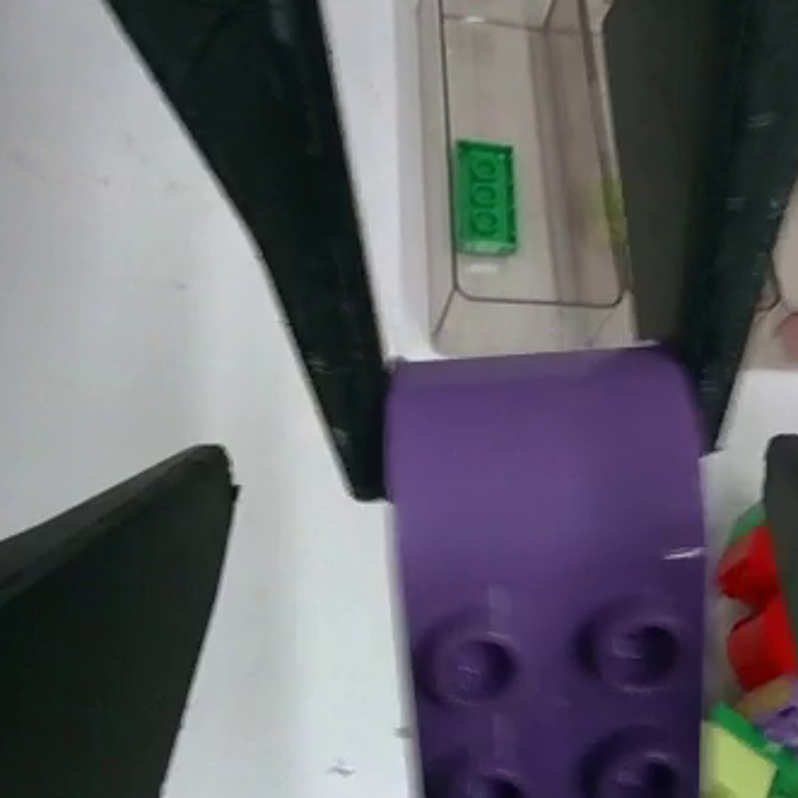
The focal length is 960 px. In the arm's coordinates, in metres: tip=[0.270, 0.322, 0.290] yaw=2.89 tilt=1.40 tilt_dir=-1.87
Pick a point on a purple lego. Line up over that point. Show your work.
Purple lego: pixel (543, 490)
Spot straight below the gripper: (496, 462)
Gap right in the image ~ -0.007 m (measured parallel to the ground, though from here the point appears right of the landing spot)
Gap up in the image ~ -0.021 m
Image right, in the arm's axes = (cos(yaw), sin(yaw)) = (cos(2.89), sin(2.89)) = (-0.969, 0.249)
Image up, in the arm's axes = (-sin(yaw), cos(yaw)) = (-0.249, -0.969)
Move = gap right * image right + gap up * image up = -0.007 * (-0.969, 0.249) + (-0.021) * (-0.249, -0.969) = (0.012, 0.019) m
New position = tip + move = (0.270, 0.322) + (0.012, 0.019) = (0.282, 0.341) m
Distance to move = sqrt(0.012**2 + 0.019**2) = 0.022 m
Lined up already (within 0.02 m)? 0.022 >= 0.02, so no
